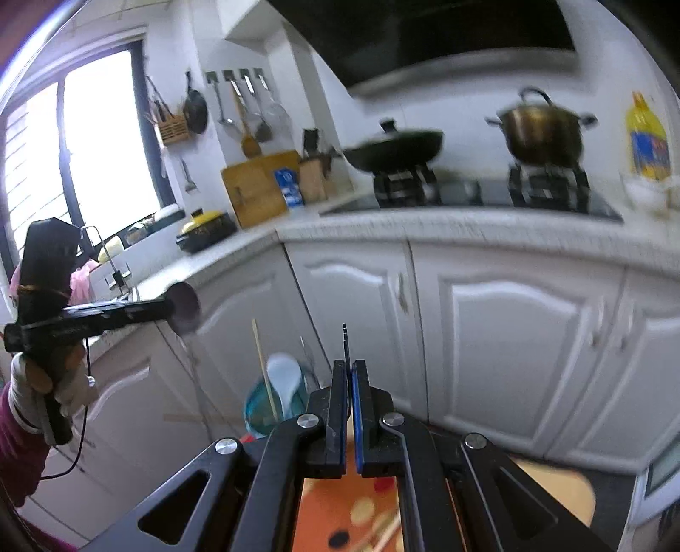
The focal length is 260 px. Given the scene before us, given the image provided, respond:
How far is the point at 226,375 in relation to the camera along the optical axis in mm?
741

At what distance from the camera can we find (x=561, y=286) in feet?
1.120

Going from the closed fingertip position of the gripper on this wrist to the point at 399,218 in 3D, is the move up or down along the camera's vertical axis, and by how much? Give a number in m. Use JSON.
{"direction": "up", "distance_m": 0.197}

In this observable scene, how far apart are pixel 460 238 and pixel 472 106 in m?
0.681

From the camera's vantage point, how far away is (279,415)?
0.375 meters

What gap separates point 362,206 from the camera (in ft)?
2.275

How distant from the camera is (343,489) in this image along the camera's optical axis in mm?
311

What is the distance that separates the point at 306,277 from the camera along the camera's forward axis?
0.841 metres

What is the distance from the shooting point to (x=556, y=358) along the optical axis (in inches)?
15.82

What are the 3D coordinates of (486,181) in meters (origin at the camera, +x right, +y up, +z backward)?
(0.467, 0.390, -0.691)

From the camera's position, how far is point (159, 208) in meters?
0.994

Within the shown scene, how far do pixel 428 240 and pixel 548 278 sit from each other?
24.7 cm

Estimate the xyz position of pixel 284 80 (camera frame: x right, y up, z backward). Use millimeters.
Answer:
(-268, 1037, -877)

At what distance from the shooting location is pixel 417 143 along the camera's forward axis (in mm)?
577

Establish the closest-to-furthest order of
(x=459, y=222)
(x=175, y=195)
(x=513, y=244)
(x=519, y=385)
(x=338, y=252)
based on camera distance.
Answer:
(x=513, y=244) < (x=459, y=222) < (x=519, y=385) < (x=338, y=252) < (x=175, y=195)

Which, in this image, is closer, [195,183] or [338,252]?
[338,252]

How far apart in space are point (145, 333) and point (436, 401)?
33.98 inches

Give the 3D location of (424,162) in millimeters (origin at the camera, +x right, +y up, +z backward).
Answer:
(235, 399, -650)

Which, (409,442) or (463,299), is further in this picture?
(463,299)

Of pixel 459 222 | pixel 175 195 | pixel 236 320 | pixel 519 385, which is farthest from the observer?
pixel 175 195

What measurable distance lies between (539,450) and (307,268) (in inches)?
37.46

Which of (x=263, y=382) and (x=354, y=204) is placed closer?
(x=263, y=382)

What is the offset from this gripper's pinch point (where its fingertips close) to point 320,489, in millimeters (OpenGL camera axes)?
(-34, -245, -189)

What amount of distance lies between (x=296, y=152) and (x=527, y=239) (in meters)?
1.088

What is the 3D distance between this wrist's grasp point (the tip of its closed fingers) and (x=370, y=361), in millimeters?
758

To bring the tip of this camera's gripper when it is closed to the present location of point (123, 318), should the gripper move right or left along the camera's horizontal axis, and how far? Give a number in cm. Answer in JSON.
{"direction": "left", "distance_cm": 18.3}

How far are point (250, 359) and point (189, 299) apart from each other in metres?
0.654
